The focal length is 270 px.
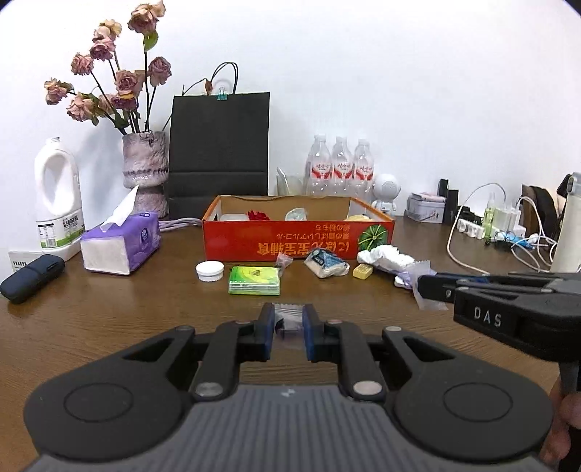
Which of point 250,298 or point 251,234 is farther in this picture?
point 251,234

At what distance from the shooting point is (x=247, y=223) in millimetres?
407

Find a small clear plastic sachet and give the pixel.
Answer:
(288, 322)

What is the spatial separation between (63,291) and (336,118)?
0.739 metres

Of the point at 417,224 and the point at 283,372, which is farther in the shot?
the point at 417,224

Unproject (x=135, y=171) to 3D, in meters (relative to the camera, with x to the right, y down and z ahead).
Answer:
(-0.387, -0.179, 0.583)

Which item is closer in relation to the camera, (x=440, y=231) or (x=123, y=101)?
(x=123, y=101)

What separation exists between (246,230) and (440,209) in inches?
24.04

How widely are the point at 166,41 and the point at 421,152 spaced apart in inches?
33.19

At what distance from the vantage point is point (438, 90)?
0.666 m

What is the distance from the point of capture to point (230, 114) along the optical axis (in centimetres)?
57.7

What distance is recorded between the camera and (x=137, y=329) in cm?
25.1

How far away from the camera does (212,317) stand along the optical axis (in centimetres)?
28.8

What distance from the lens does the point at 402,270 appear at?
0.363m

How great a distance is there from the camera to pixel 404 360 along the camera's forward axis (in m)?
0.068

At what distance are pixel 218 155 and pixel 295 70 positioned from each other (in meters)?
0.327

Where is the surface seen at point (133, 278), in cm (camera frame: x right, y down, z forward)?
(-23.4, 5.3, 35.5)

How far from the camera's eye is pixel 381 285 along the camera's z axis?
1.207 ft
